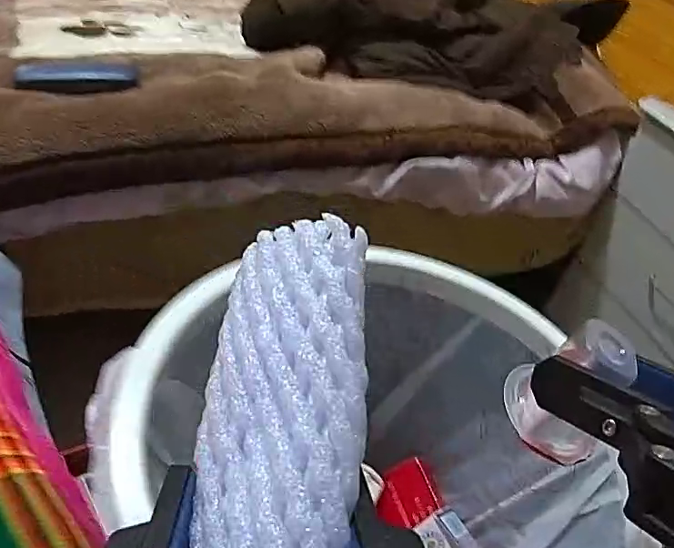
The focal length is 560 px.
Relative to the camera, the spot at pixel 206,93 sits at a depth of 55.0 centimetres.
Behind the spot at pixel 178,316, at a greater camera distance, sits the spot at pixel 70,314, by 34.9 centimetres.
From the look of it, the spot at pixel 360,349 is 11.8 centimetres from the camera.
